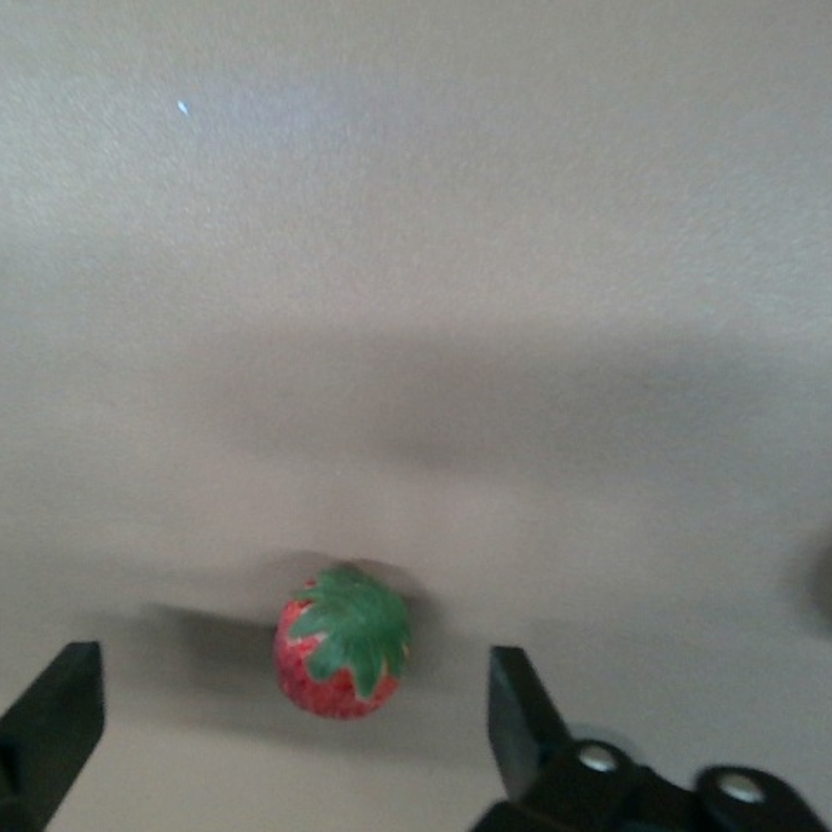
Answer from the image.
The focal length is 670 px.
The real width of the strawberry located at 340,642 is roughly 0.03 m.
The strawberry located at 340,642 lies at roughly 0.14 m from the camera.
